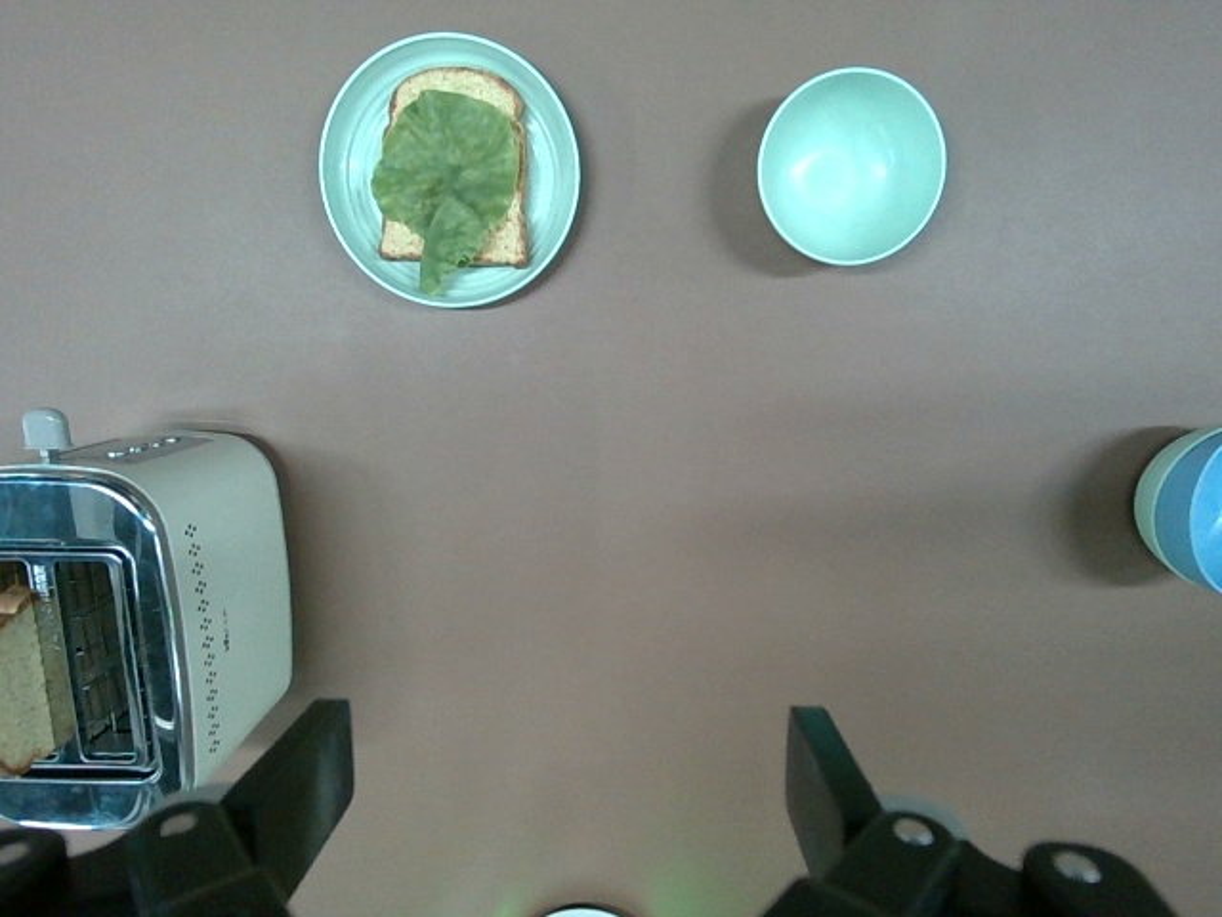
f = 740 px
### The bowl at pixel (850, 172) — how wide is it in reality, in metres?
0.134 metres or so.

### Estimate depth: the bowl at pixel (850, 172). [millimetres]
About 567 millimetres from the camera.

